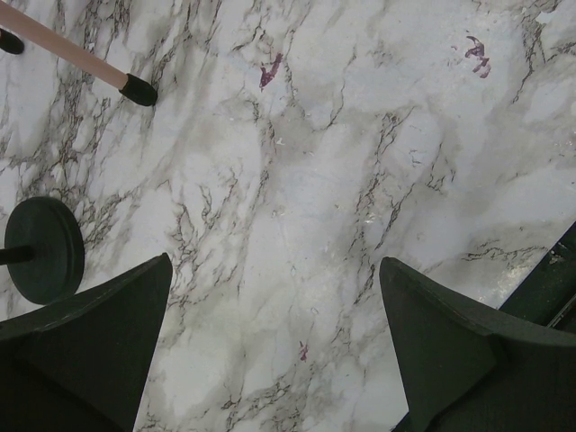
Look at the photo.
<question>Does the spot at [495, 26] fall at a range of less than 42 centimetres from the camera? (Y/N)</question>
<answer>Y</answer>
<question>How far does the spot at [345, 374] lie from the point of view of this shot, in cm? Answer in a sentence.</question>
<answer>The depth is 24.3 centimetres.</answer>
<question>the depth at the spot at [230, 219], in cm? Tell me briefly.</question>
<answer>About 27.5 centimetres.</answer>
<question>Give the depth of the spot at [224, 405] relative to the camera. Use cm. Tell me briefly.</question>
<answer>28.8 centimetres or so.</answer>
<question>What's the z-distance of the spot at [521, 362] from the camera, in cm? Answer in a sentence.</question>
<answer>The camera is 6.0 centimetres from the spot at [521, 362].</answer>
